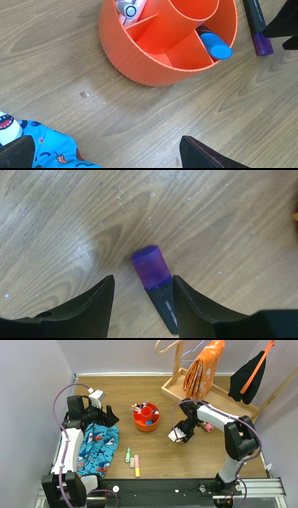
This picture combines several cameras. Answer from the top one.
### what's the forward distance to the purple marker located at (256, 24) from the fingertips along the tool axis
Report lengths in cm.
29.0 cm

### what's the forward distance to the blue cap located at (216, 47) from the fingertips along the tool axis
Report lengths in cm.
13.9 cm

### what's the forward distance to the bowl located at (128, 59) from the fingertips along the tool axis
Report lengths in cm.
14.0 cm

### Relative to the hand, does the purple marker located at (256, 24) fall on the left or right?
right

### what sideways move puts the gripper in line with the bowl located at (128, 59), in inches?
right: 0.7 in

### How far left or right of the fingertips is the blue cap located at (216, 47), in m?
right: 0.109 m

